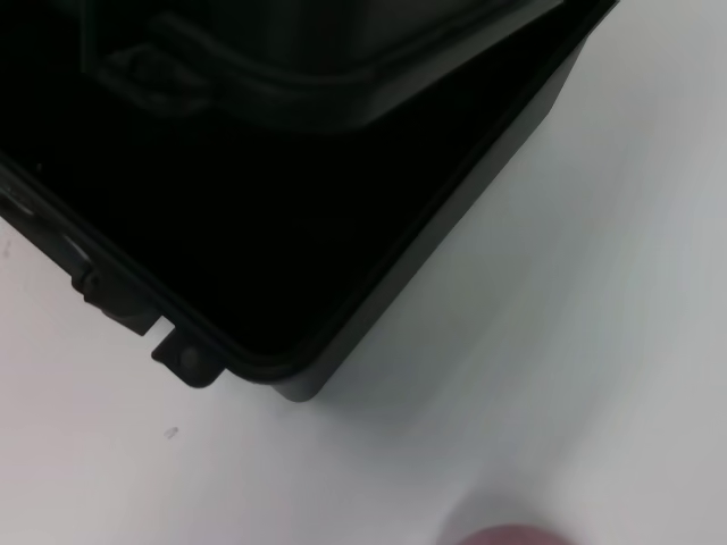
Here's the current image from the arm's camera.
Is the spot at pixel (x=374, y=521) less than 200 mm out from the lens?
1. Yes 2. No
2
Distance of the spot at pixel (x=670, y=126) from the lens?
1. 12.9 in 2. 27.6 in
1
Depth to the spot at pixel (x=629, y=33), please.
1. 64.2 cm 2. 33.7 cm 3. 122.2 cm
2
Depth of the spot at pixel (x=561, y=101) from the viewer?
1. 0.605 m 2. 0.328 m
2
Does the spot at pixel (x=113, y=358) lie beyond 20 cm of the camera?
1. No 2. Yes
2
